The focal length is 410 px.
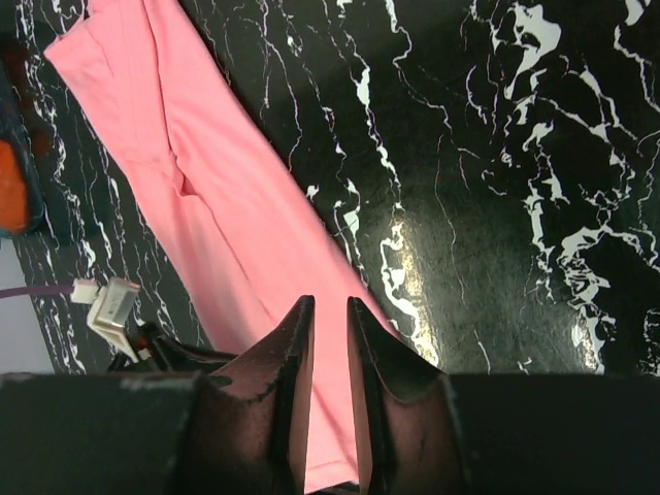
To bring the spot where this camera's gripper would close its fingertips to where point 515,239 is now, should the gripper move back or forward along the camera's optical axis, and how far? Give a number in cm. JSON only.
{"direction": "forward", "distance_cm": 14.2}

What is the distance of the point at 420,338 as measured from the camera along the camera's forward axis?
1.136ft

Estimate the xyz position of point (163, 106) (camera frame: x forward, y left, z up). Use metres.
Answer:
(0.439, 0.187, 0.159)

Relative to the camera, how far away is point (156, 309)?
533 millimetres

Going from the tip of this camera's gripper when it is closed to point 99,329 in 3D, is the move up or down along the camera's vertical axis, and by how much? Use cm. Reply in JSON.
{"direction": "down", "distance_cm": 4.6}

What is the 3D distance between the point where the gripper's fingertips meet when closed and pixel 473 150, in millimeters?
200

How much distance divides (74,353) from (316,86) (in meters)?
0.62

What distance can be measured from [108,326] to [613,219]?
1.272 feet

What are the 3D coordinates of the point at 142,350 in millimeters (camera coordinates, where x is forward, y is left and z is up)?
(346, 165, -85)

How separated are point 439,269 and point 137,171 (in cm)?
37.3

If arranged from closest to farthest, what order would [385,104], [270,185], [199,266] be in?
[385,104] → [270,185] → [199,266]

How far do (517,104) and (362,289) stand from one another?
19.0 centimetres

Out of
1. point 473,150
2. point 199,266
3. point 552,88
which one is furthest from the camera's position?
point 199,266

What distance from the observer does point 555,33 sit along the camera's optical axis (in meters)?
0.25

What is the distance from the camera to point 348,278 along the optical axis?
370 mm

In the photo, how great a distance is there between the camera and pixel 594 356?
280 mm

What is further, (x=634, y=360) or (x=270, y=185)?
(x=270, y=185)

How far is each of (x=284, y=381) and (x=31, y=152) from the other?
0.73 meters

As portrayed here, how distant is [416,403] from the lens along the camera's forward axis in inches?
1.65

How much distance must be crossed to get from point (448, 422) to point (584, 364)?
31.2 cm

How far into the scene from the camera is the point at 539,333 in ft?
0.97

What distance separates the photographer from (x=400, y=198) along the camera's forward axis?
0.33 meters

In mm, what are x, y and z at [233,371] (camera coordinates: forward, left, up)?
(81, 20, -24)

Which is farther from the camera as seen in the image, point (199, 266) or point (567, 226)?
point (199, 266)

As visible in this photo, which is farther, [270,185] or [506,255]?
[270,185]

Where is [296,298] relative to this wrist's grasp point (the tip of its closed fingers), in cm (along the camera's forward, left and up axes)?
(25.6, 3.6, -2.7)

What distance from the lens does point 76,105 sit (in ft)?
1.74
